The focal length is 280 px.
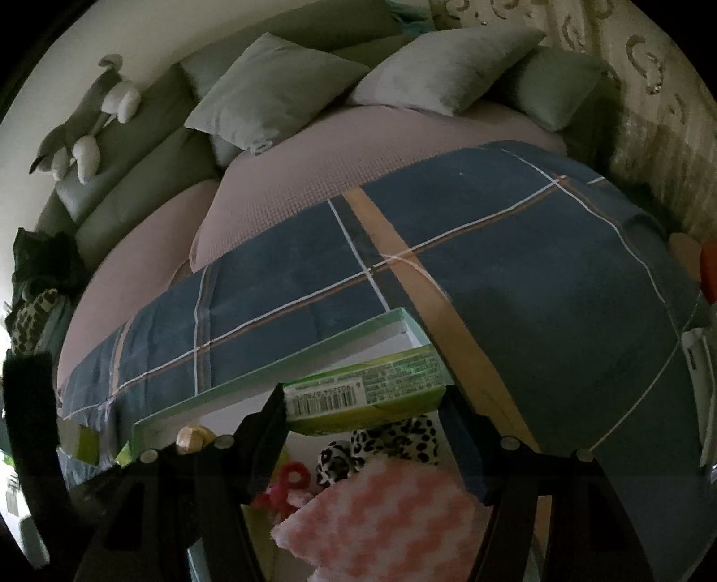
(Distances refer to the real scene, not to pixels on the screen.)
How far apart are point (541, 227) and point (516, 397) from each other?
0.537 feet

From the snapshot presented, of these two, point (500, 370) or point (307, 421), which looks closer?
point (307, 421)

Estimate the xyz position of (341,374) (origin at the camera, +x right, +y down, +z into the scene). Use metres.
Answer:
(-0.009, 0.023, 0.105)

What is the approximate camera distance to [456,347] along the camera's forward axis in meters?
0.187

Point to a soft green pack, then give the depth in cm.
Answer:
(368,392), 9.9 cm

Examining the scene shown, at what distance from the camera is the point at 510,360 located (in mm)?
170

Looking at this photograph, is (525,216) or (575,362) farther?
(525,216)

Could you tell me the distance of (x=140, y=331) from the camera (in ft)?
1.041

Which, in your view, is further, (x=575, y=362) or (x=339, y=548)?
(x=575, y=362)

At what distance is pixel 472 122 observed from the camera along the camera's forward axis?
0.376 metres

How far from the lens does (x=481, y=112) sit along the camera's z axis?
1.288ft

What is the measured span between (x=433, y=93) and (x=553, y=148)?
0.863 feet

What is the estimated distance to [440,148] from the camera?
1.174ft

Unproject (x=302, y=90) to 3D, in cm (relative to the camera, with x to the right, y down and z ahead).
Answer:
(-15.1, -55.6, 49.8)

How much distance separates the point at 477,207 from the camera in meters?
0.252

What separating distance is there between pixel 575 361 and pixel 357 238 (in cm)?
23.2

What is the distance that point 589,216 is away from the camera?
19.5 centimetres

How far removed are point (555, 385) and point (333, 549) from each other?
0.167 m
